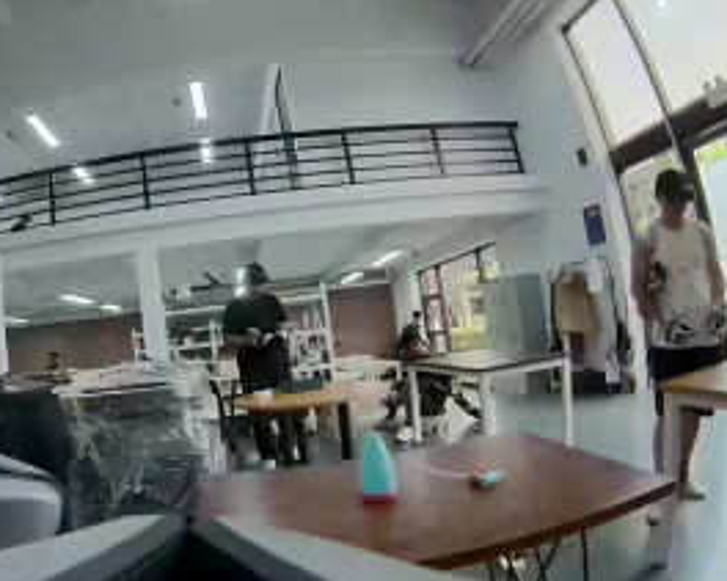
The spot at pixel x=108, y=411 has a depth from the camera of 1086 mm.
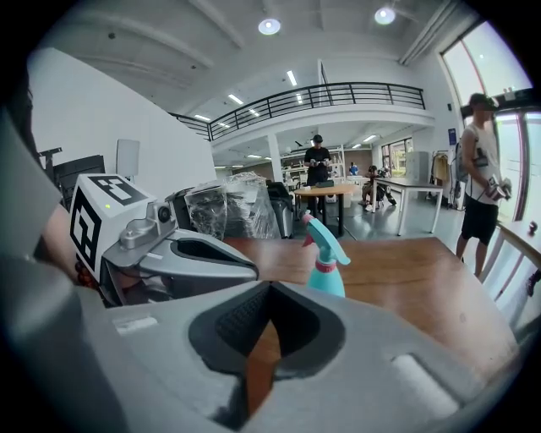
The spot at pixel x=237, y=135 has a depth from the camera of 3675 mm.
